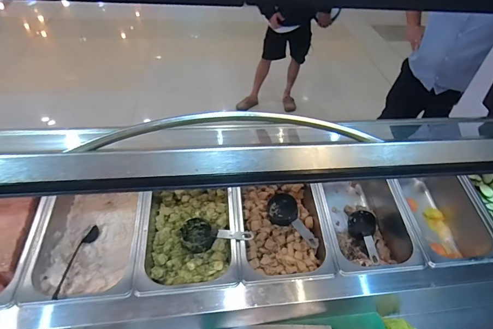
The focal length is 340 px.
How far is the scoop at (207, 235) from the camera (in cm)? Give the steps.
Opposite edges: (186, 249), (249, 232)
Actual span: about 12.6 cm
Span in the image = sqrt((249 - 186)^2 + (249 - 232)^2) = 65 px
Depth = focal length * actual span / span in the image = 340 * 12.6 / 65 = 65.9 cm
